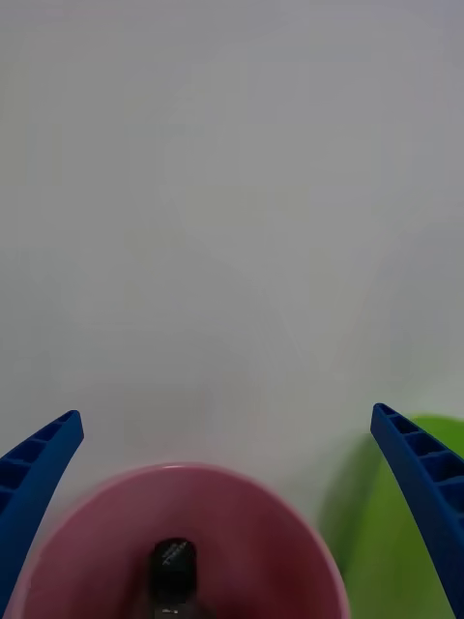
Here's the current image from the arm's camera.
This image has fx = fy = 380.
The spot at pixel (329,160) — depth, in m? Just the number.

0.236

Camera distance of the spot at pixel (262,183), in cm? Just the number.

22.3

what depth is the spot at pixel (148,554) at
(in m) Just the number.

0.268

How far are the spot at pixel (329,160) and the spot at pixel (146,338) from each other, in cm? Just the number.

15.7

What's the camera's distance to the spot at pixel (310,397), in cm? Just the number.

31.4

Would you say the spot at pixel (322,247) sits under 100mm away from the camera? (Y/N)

N

